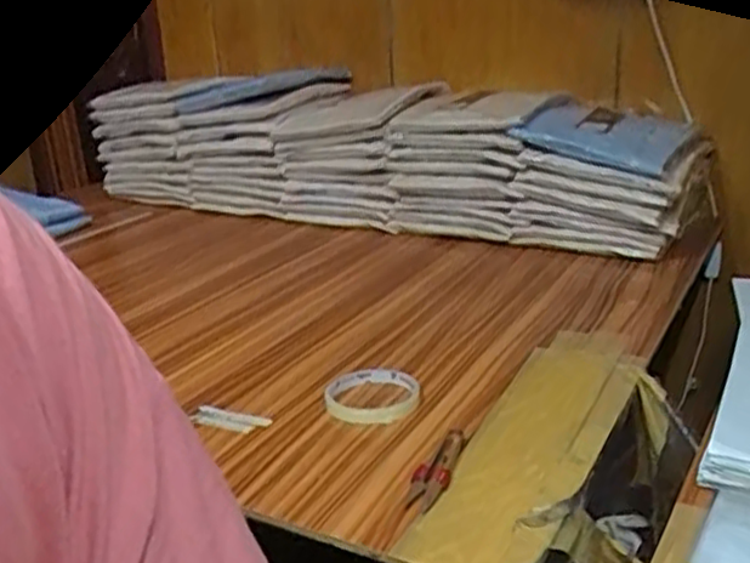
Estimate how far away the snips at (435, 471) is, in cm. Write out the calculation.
Edge pixels: (464, 436), (405, 508)
Actual span ≈ 7.2 cm
Span in pixels = sqrt((464 - 405)^2 + (508 - 436)^2) = 93 px
Focal length ≈ 800 px
Depth = focal length * actual span / span in pixels = 800 * 7.2 / 93 = 61.9 cm
